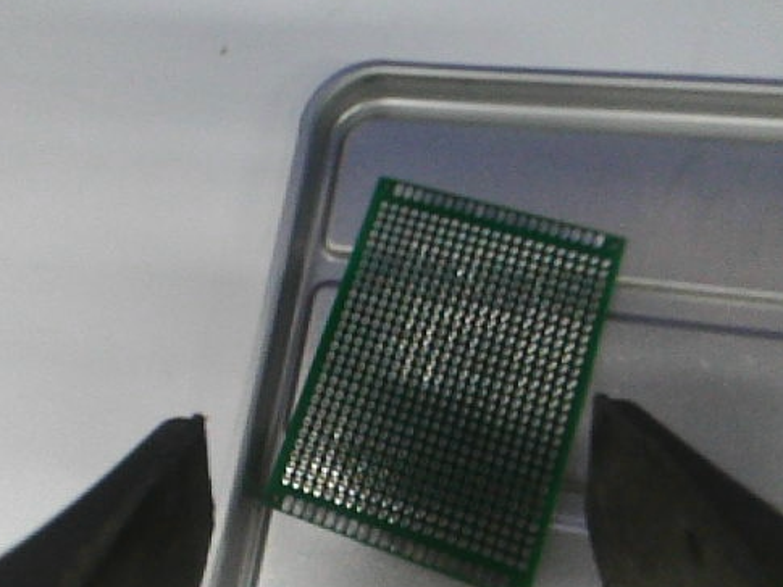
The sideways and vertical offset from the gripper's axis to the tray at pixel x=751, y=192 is 7.9 cm right and 2.0 cm up.
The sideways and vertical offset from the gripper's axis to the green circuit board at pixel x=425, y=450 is 0.6 cm right and 3.0 cm down.
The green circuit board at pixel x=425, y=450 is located 5.7 cm from the end effector's fingertips.
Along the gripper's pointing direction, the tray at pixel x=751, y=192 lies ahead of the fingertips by 7.6 cm.
